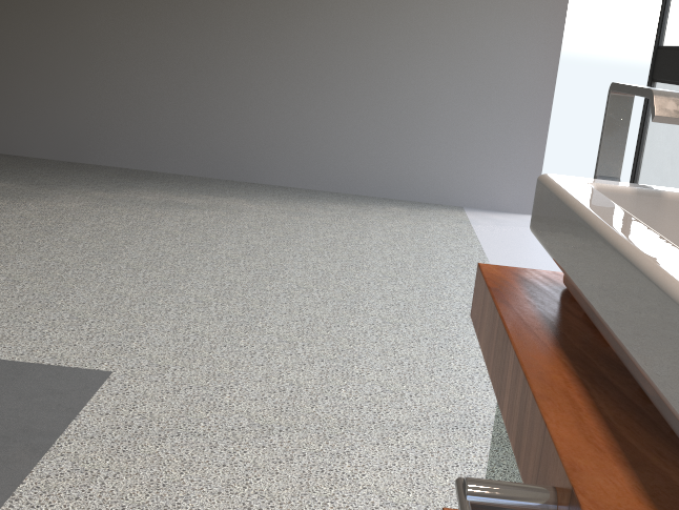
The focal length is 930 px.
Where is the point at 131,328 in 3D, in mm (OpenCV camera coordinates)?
(-684, 243, 3105)

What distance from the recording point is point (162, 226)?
15.3ft

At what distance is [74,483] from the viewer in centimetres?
206

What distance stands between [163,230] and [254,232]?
0.46 m

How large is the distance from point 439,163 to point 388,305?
8.75 ft

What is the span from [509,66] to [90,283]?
11.4 ft

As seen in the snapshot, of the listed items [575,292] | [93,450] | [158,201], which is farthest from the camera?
[158,201]

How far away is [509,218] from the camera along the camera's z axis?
19.8 ft

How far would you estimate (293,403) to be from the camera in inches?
103

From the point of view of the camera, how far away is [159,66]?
242 inches

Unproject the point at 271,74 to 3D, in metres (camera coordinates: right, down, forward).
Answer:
(-0.44, -1.18, 6.12)

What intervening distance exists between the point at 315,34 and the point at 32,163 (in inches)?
79.0

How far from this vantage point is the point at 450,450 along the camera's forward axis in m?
2.41

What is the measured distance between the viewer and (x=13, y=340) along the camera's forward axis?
2886 millimetres

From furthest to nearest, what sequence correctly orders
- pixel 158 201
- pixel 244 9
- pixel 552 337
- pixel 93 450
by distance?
pixel 244 9 > pixel 158 201 > pixel 93 450 > pixel 552 337

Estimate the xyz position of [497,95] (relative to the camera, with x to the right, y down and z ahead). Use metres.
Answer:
(1.04, -1.05, 6.08)

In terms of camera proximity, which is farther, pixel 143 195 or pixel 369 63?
pixel 369 63

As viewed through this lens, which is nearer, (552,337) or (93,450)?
(552,337)

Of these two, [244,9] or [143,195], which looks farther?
[244,9]

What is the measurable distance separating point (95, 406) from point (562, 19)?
4.49 metres

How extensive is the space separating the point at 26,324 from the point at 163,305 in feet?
1.68

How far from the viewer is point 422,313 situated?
3.63 meters

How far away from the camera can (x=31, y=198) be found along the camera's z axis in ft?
16.4
